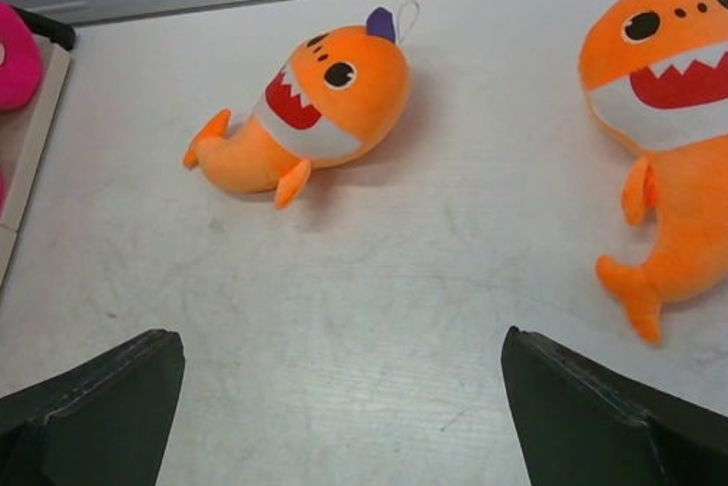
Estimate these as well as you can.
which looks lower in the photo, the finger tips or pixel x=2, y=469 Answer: Pixel x=2, y=469
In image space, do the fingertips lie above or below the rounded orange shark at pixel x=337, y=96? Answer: Below
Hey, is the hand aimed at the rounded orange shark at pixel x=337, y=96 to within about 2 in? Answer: No
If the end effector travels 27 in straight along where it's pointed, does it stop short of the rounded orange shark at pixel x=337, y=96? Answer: No
